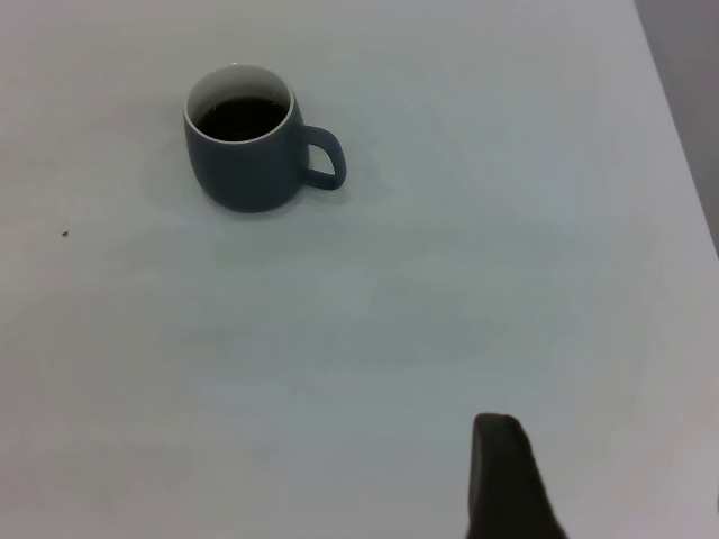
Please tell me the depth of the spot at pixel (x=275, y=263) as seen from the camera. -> ~21.0 inches
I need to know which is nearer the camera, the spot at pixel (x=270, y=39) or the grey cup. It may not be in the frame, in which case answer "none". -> The grey cup
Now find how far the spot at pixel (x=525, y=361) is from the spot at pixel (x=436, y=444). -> ~3.6 inches
